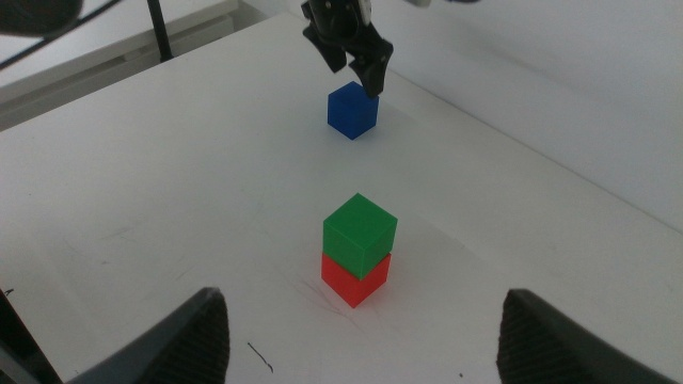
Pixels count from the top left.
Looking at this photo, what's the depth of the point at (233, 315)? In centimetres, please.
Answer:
about 49.1 centimetres
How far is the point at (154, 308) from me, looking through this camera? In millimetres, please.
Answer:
about 493 millimetres
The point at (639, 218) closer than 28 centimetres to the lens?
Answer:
no
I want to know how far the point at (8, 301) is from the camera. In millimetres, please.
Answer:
about 493 millimetres
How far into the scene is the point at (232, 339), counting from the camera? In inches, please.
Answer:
about 18.7 inches
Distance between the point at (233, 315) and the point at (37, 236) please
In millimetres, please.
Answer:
about 249 millimetres
